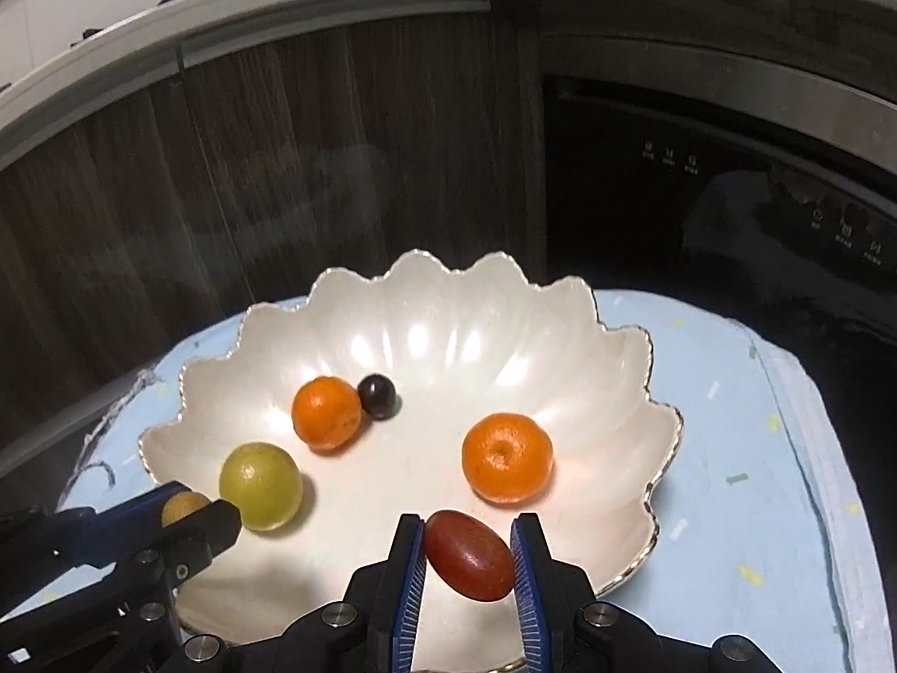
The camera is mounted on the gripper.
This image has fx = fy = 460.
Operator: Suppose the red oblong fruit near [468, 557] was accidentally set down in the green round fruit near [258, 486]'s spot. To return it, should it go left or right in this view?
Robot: right
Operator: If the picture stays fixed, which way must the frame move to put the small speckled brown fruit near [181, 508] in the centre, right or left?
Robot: left
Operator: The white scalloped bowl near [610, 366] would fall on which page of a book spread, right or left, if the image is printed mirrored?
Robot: left
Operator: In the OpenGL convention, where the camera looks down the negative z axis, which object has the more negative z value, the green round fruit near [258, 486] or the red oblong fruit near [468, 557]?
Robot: the green round fruit
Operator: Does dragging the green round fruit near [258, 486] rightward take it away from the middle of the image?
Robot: no
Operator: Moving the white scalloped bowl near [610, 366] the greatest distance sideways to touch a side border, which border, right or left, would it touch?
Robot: left
